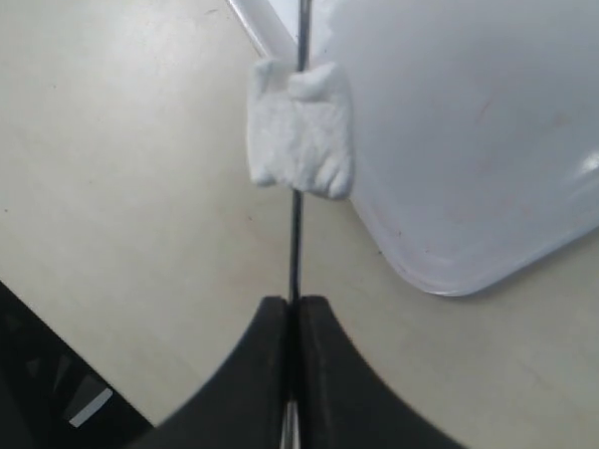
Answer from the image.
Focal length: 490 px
Along the camera's viewing axis, the tray at (479, 132) is 24.2 centimetres out.
Comparing the metal skewer at (296, 244) with the surface at (52, 150), the nearer to the camera is the metal skewer at (296, 244).
From where the picture was taken, the surface at (416, 60) is about 25.2 centimetres away.
From the look of it, the surface at (78, 68) is 33.2 centimetres from the camera.
The estimated distance from the surface at (197, 417) to the tray at (479, 132) is 21.2 centimetres.
When the surface at (366, 301) and the surface at (197, 417) are compared by camera distance, the farther is the surface at (366, 301).
As the crow flies, the surface at (408, 215) to the surface at (78, 68) is 24.2 centimetres.
